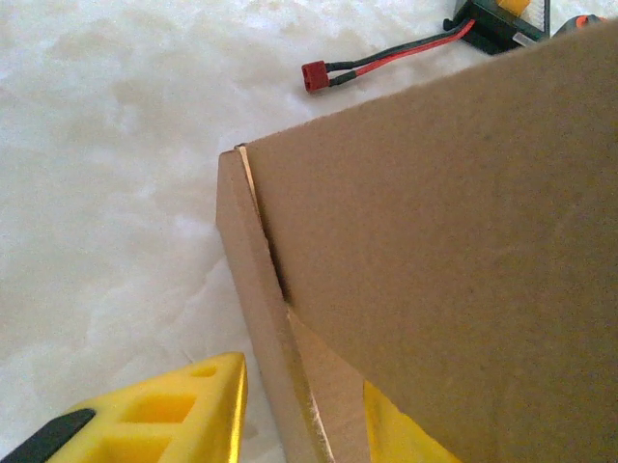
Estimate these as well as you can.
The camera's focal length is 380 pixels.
distance gripper fingertips→the box at (444, 251)? In mm, please. A rough figure will do. Tell me briefly. -> 59 millimeters away.
